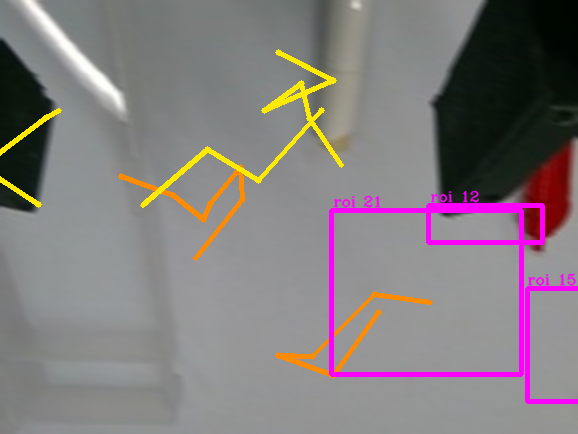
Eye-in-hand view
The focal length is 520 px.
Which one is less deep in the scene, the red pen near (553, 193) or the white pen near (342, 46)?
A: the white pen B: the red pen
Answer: A
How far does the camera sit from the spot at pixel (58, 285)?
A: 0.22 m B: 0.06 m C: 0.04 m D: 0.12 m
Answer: A
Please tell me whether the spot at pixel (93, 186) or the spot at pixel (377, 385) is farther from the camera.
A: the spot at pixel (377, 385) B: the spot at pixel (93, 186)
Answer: A
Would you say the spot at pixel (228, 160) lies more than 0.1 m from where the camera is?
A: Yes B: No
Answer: A
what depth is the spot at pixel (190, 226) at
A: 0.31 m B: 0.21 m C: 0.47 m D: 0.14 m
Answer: B
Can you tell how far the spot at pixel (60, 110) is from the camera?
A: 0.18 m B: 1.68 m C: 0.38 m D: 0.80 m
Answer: A
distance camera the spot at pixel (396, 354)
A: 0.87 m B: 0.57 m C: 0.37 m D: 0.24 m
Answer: D
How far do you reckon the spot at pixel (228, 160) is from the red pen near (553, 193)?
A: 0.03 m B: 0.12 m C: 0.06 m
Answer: B
